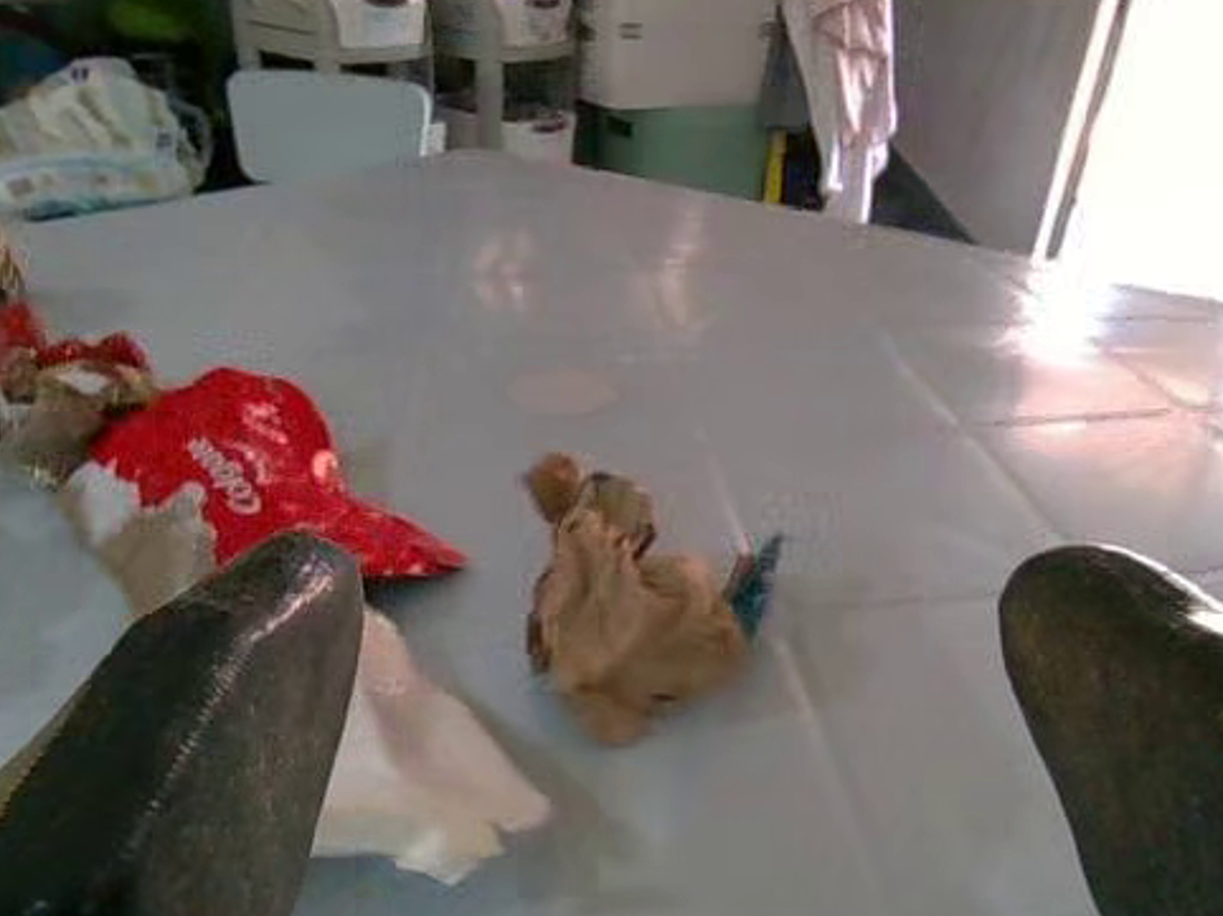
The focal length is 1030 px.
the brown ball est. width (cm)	4
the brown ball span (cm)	7
